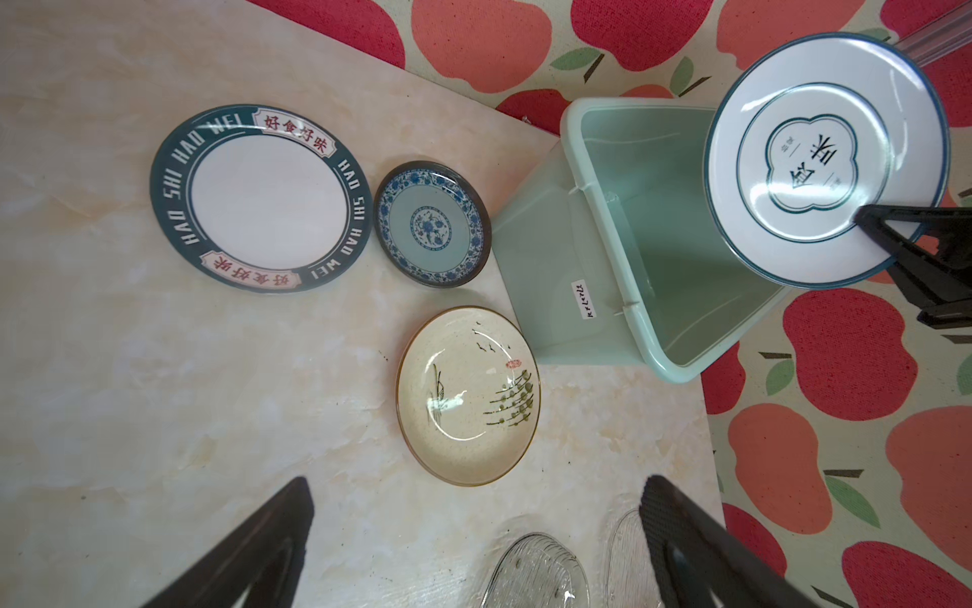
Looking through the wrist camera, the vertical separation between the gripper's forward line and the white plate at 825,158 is 59 mm up.
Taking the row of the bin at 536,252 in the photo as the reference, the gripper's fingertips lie below it.
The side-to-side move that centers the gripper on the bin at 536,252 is 70 mm right.
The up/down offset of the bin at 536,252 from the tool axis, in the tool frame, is 41 mm down.
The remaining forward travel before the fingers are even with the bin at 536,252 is 302 mm.
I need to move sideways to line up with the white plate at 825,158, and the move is 283 mm right.
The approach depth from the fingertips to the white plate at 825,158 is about 226 mm.
